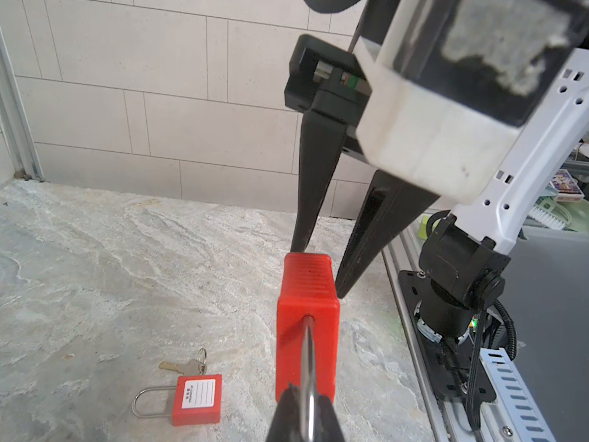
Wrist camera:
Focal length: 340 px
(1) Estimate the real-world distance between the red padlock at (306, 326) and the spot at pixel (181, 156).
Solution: about 66.0 cm
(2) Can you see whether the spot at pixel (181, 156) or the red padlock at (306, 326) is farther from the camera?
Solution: the spot at pixel (181, 156)
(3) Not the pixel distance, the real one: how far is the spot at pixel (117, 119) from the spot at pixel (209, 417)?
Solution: about 56.2 cm
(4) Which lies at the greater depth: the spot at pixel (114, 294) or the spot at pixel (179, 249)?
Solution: the spot at pixel (179, 249)
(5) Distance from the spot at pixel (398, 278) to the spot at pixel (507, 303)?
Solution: about 17.3 cm
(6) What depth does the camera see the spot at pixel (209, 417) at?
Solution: about 33.7 cm
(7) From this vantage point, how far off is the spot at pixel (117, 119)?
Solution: about 66.4 cm
